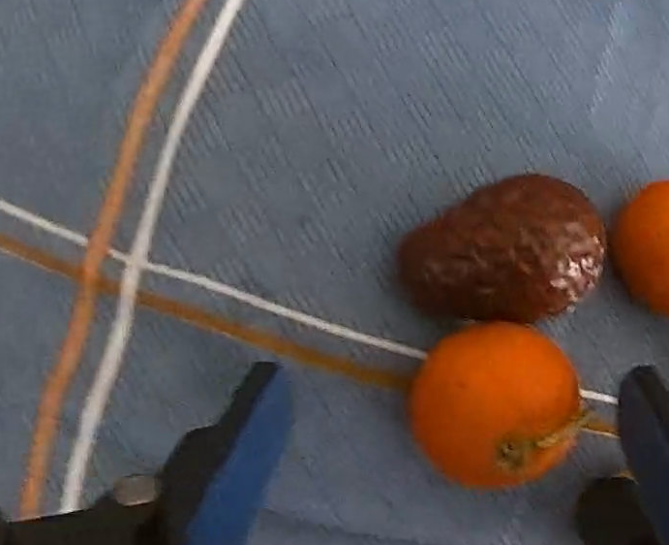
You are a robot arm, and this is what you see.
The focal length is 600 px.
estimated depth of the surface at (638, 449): 9.2 cm
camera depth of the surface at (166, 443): 12.6 cm
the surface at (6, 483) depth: 11.9 cm
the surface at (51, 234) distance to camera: 12.6 cm
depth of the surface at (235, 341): 13.0 cm
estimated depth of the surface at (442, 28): 14.3 cm
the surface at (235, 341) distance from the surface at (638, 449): 8.5 cm
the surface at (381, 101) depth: 14.0 cm
